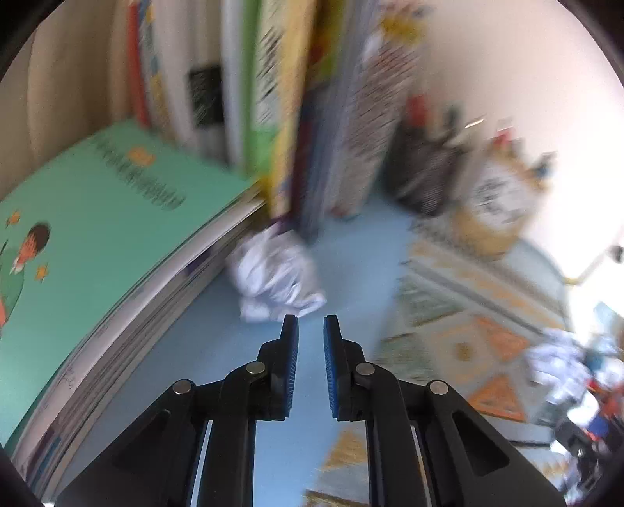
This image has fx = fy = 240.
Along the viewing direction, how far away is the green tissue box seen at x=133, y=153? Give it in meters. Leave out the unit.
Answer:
No green tissue box in this image.
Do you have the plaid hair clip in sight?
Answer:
Nope.
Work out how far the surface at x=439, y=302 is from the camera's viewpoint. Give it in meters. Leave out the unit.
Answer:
0.18
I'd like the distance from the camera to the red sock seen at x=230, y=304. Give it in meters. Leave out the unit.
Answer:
Can't see any red sock.
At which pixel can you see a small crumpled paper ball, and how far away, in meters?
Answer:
x=278, y=279, 0.14 meters
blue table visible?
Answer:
Yep.
